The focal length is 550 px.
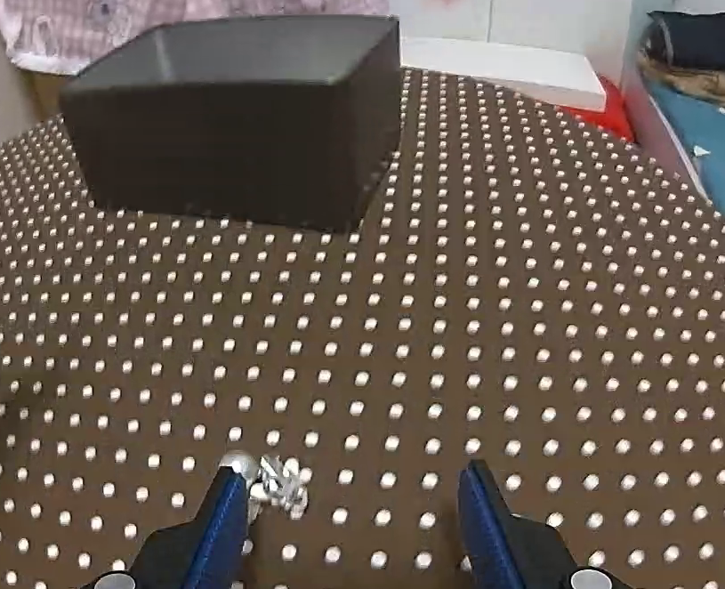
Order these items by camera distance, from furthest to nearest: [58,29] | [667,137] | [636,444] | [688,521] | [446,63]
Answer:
[446,63] → [667,137] → [58,29] → [636,444] → [688,521]

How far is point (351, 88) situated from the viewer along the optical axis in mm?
192

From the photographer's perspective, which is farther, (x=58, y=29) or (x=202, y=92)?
(x=58, y=29)

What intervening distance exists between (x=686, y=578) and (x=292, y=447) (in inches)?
4.86

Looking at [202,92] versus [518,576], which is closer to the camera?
[518,576]

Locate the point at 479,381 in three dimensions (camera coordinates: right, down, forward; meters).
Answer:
(0.038, 0.028, 0.175)

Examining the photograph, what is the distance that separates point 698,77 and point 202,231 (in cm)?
125.6

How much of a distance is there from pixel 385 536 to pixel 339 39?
0.200m

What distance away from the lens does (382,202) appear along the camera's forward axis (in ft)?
0.813

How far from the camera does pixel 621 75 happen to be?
1350 mm

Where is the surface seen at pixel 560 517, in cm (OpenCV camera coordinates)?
(5.6, 6.1, 13.8)

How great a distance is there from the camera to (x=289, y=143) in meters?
0.208

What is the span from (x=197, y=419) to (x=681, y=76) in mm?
1311

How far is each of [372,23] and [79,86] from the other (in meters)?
0.141

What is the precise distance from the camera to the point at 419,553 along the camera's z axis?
133mm

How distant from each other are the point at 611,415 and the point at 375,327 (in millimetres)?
86

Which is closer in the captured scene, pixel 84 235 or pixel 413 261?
pixel 413 261

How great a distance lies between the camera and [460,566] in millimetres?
129

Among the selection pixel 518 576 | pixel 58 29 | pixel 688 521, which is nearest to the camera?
pixel 518 576

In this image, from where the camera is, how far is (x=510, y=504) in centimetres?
14.2

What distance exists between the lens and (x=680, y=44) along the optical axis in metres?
1.016

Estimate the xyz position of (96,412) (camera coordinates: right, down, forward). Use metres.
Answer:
(-0.091, 0.039, 0.169)

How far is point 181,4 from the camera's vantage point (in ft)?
2.318
